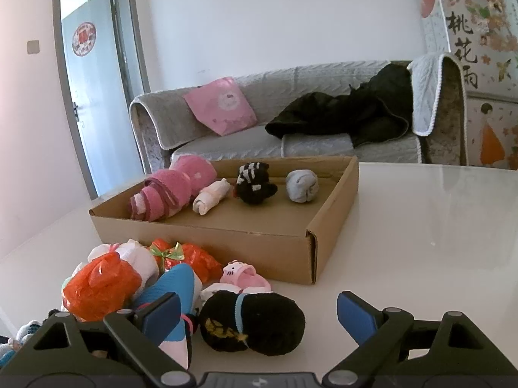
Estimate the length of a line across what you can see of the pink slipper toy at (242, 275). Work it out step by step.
Physical size ≈ 3.8 cm
Edges: (223, 270), (269, 283)
Apparent size = √((269 - 223)² + (283 - 270)²) = 48 px
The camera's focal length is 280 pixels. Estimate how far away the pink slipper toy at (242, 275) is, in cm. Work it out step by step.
Distance = focal length · physical size / apparent size = 280 · 3.8 / 48 = 22.2 cm
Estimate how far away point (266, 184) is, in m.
0.36
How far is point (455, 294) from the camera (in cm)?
18.0
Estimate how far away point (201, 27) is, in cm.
159.6
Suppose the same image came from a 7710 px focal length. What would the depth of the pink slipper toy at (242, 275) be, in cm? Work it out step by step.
Distance = focal length · physical size / apparent size = 7710 · 3.8 / 48 = 610.4 cm
